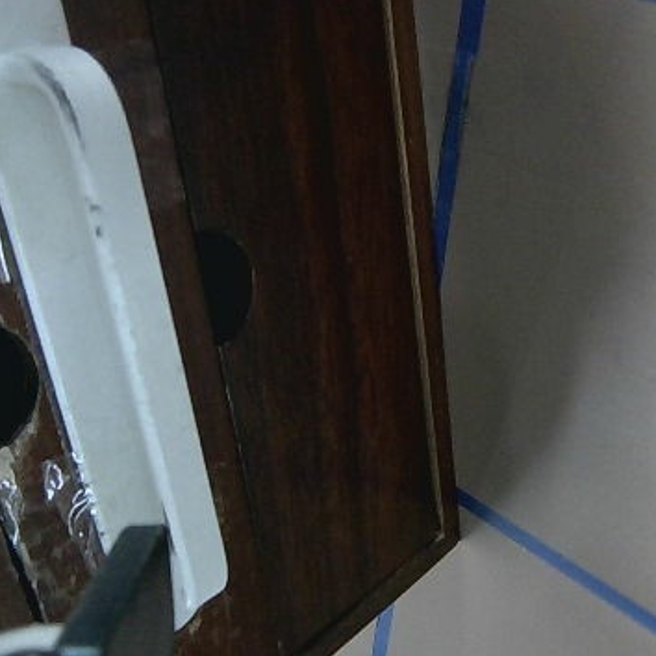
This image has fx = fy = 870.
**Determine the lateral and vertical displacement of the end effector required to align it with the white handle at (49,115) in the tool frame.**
Left 8.5 cm / up 7.5 cm.

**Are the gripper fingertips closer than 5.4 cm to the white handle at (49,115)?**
Nope.

